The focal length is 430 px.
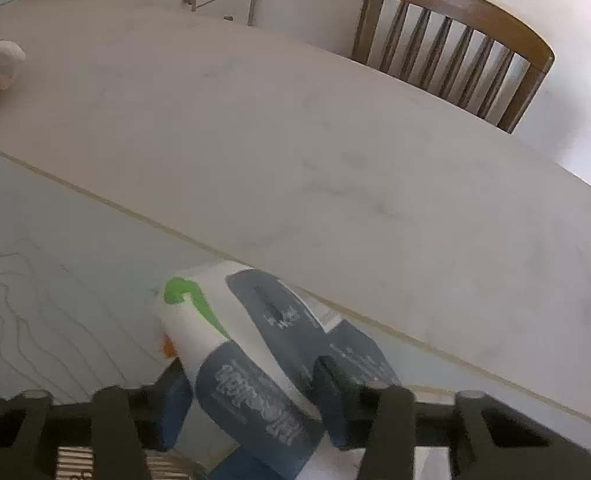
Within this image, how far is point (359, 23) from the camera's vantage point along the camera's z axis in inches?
36.82

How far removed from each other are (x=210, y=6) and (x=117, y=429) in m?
0.96

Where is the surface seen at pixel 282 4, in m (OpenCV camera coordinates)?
(-0.021, -0.621, 1.029)

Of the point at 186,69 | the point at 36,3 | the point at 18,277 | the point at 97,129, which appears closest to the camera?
the point at 18,277

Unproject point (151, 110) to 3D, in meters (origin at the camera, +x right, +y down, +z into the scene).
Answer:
(-0.111, -0.103, 0.319)

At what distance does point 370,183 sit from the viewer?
31.2 cm

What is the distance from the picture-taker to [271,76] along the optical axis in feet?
1.27

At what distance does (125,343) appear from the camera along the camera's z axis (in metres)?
0.19

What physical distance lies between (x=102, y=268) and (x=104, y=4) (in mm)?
422

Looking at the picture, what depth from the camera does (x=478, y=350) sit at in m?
0.24

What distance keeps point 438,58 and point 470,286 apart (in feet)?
2.86

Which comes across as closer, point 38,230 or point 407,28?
point 38,230

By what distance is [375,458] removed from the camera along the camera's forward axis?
0.207 ft

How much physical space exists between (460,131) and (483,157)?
1.50 inches

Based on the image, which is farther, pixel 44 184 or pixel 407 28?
pixel 407 28

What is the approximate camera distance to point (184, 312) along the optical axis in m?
0.12

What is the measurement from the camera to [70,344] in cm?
18.6

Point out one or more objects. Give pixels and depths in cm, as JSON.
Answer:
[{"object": "wooden chair", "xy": [452, 43], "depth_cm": 92.7}]
